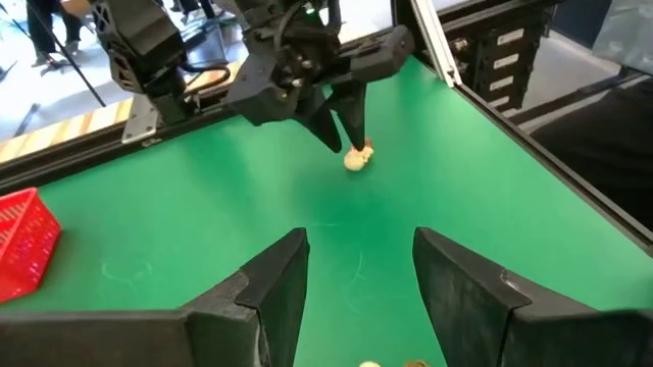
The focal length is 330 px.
<question>what is distance of the point at x=408, y=322 to the camera</question>
<answer>25.3 cm</answer>
<question>How far into the scene is the point at x=318, y=52, counting from the camera?</question>
<answer>29.1 cm</answer>
<question>What is the distance between the camera and the point at x=530, y=220?</question>
<answer>29.2 cm</answer>
<question>What is the depth value of the point at x=336, y=239?</question>
<answer>31.6 cm</answer>
<question>Judging by depth only, is the point at x=20, y=91 nearer to the viewer than the point at x=263, y=139? (yes/no)</question>
<answer>No</answer>
<question>At what distance from the camera does the point at x=102, y=260 appear?</question>
<answer>34.7 cm</answer>
<question>Any idea how far the point at x=263, y=139 is from the point at x=530, y=220?</question>
<answer>31.4 cm</answer>
